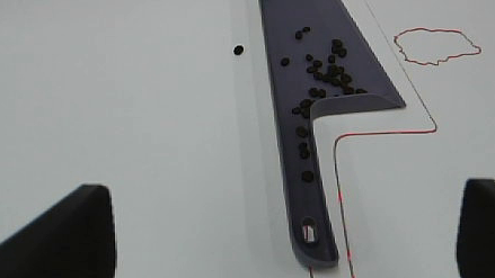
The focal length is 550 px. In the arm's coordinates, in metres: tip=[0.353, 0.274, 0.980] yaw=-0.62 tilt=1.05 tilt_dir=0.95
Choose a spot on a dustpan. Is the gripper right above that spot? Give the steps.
Dustpan: at (305, 157)
Where the gripper would land: below the image
Offset right in the image ≈ 0.024 m
Offset up in the image ≈ 0.173 m
Image right, in the arm's axes = (cos(yaw), sin(yaw)) = (cos(-0.62), sin(-0.62)) = (0.814, -0.581)
Image up, in the arm's axes = (-sin(yaw), cos(yaw)) = (0.581, 0.814)
Move = offset right × image right + offset up × image up = 0.024 × (0.814, -0.581) + 0.173 × (0.581, 0.814) = (0.120, 0.127) m
Goal = tip + move = (0.353, 0.274) + (0.120, 0.127) = (0.473, 0.401) m
Distance to move = √(0.120² + 0.127²) = 0.175 m
Lined up (within 0.02 m)? 0.175 ≥ 0.02, so no
